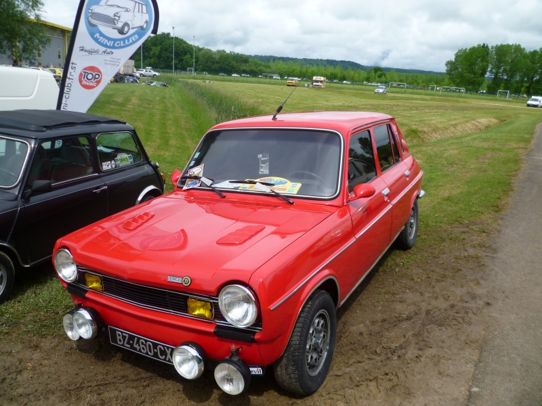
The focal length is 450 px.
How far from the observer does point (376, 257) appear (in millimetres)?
4535

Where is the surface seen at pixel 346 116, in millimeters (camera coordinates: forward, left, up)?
(4746, -794, 907)

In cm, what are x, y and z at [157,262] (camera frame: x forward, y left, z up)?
(289, 73, -38)

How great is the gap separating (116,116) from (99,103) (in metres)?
6.07

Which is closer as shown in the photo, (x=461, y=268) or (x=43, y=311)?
(x=43, y=311)

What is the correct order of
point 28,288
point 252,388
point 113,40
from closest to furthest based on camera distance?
point 252,388
point 28,288
point 113,40

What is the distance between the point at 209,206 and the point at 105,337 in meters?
1.44

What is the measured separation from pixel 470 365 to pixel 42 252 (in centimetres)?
423

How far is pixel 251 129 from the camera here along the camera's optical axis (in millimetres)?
4336

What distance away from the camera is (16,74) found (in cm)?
1073

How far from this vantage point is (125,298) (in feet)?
10.0

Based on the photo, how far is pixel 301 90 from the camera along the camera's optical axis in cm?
6619

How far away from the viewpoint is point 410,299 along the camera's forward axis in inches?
184

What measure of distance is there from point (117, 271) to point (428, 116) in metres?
28.9

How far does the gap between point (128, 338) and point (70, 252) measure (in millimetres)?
778

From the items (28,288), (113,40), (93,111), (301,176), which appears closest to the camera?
(301,176)

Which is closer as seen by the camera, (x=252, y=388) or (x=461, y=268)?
(x=252, y=388)

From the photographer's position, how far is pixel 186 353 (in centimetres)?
272

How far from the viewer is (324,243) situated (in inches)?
128

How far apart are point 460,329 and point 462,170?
28.5 feet

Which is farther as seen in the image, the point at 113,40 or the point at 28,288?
the point at 113,40

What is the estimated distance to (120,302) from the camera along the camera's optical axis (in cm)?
307

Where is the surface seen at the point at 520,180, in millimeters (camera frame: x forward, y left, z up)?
(10602, -5858, 533)
